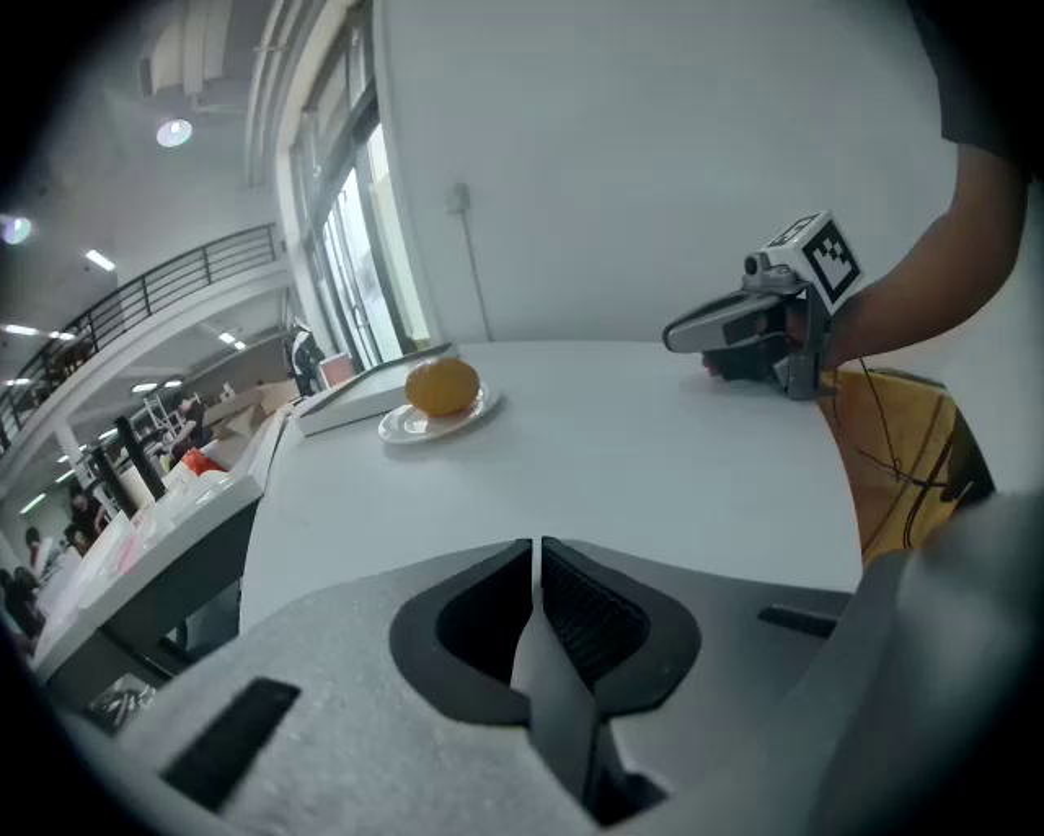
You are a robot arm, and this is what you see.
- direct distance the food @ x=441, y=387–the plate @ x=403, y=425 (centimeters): 7
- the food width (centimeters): 8
